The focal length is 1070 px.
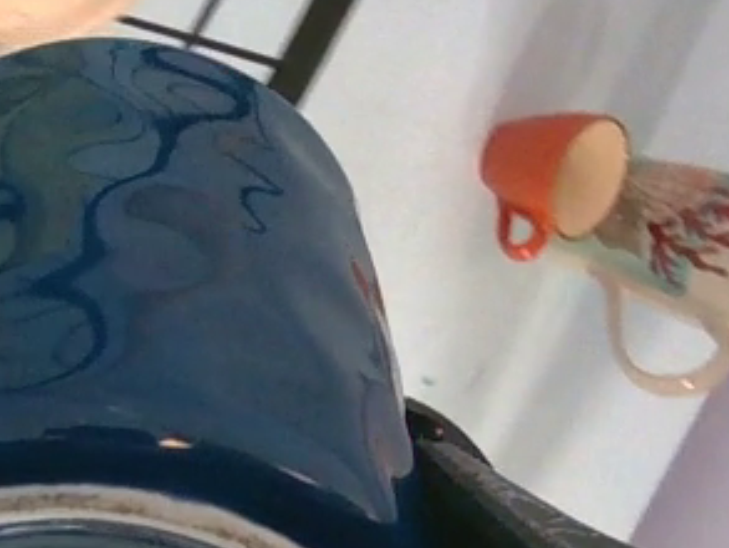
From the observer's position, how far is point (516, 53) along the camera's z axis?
0.599 metres

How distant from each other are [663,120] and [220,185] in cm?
63.9

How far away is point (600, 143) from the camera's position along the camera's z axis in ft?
1.924

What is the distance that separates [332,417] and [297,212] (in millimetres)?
33

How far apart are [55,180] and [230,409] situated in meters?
0.038

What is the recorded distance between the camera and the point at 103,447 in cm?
9.2

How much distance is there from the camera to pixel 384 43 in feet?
1.711

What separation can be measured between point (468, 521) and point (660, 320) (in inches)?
28.46

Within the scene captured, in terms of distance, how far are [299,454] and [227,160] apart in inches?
1.78

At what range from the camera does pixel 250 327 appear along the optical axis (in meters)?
0.112

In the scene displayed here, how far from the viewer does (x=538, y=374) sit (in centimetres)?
73.1

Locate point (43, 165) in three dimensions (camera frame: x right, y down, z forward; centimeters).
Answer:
(-3.8, -1.3, 12.2)

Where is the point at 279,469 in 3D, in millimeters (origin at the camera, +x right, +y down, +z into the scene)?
(-8, 18, 99)

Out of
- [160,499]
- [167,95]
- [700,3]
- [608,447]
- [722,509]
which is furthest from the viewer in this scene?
[722,509]

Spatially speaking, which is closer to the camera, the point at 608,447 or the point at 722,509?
the point at 608,447

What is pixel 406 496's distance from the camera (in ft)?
0.377

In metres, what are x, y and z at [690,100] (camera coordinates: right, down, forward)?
(0.198, -0.108, 0.747)

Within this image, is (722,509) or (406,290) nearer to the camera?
(406,290)

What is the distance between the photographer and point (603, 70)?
66.3cm

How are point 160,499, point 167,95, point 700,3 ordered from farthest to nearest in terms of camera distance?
point 700,3 > point 167,95 > point 160,499

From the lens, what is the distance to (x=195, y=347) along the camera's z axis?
105mm
